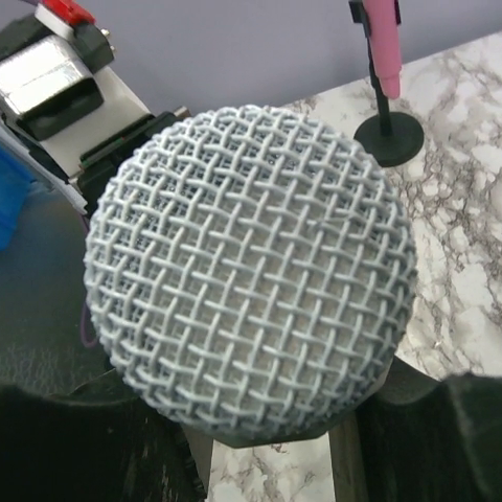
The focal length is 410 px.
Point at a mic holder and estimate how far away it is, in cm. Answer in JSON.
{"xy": [390, 135], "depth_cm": 63.6}
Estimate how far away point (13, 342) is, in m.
0.66
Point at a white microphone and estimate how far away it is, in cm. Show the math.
Location: (251, 274)
Endpoints: (99, 206), (401, 338)
Apparent span = √((401 - 99)² + (338 - 206)²) = 330 px
Real span ≈ 5.2 cm
Distance = focal length × real span / apparent span = 410 × 5.2 / 330 = 6.5 cm
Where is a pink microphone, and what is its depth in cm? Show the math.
Location: (388, 36)
Endpoints: (371, 50), (399, 47)
Apparent span = √((399 - 371)² + (50 - 47)²) = 28 px
Real span ≈ 3.2 cm
Distance = focal length × real span / apparent span = 410 × 3.2 / 28 = 46.9 cm
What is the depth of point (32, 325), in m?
0.67
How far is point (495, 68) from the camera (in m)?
0.67
